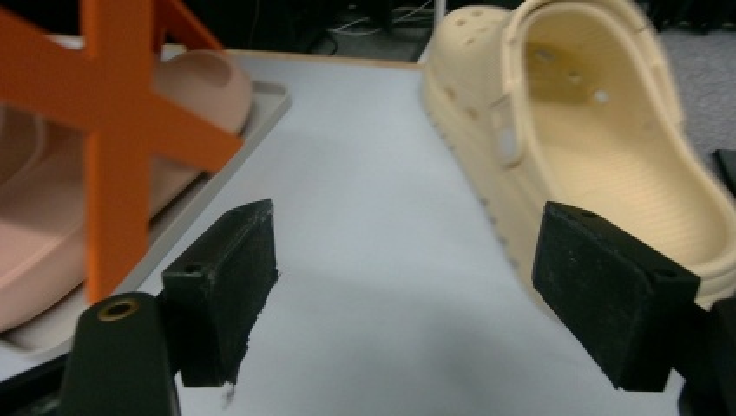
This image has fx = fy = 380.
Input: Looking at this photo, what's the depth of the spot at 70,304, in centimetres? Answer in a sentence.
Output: The distance from the camera to the spot at 70,304 is 20.9 cm.
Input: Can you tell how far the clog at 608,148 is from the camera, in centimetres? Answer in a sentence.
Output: Measured from the camera, the clog at 608,148 is 22.1 cm away.
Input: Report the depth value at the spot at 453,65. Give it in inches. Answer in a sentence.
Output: From where the picture was taken, the spot at 453,65 is about 10.1 in away.
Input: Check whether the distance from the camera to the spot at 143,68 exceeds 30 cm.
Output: No.
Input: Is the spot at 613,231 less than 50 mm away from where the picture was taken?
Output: No.
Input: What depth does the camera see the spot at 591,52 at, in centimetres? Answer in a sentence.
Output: The spot at 591,52 has a depth from the camera of 22.6 cm.
